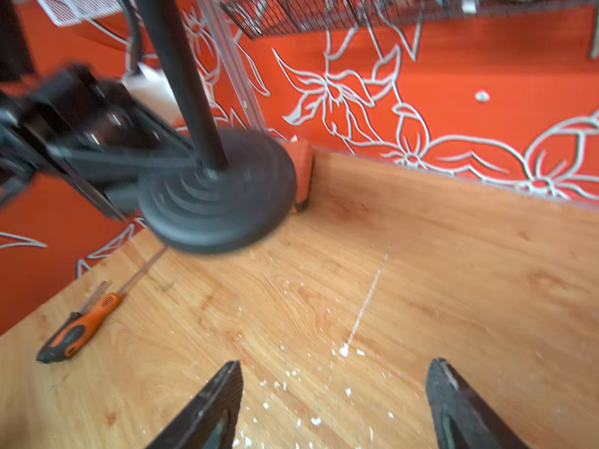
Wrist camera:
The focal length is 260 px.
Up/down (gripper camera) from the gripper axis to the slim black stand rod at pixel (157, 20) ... Up
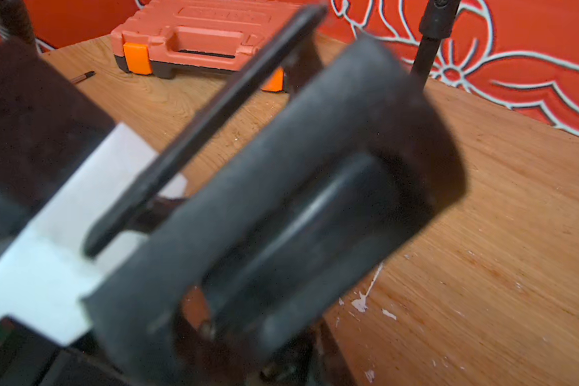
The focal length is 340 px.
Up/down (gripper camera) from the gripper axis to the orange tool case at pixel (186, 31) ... Up
